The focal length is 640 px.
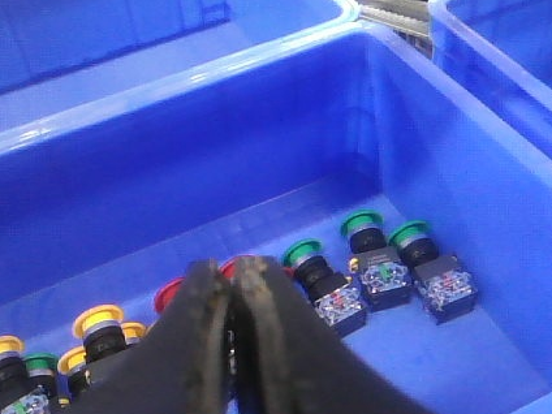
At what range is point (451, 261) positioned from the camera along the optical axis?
0.513m

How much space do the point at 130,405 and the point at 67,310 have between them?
0.498 m

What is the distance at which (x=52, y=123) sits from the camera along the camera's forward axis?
18.12 inches

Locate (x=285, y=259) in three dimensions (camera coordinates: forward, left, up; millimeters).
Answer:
(536, -8, -43)

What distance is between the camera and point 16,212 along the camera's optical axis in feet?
1.587

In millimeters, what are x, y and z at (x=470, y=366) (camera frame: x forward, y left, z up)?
(488, -140, -114)

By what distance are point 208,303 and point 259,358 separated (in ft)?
0.049

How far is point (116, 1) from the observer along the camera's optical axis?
0.739 metres

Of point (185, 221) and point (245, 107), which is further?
point (185, 221)

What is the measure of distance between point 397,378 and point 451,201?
137 millimetres

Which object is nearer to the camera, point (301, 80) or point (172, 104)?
point (172, 104)

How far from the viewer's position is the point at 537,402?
0.306 meters

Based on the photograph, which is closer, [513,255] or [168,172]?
[513,255]

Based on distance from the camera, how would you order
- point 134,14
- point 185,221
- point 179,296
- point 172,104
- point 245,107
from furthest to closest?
point 134,14, point 185,221, point 245,107, point 172,104, point 179,296

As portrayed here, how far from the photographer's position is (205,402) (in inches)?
3.09

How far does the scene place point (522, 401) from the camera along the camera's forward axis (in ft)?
1.532

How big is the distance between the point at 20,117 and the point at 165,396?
0.713 meters

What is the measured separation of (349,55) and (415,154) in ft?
0.317

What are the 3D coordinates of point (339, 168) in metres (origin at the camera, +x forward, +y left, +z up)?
(0.616, -0.060, 0.037)

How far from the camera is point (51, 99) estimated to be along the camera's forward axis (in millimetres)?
738

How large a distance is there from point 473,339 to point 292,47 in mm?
260

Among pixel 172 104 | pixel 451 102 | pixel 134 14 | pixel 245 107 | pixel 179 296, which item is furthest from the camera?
pixel 134 14

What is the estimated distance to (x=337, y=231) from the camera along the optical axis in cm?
57.7
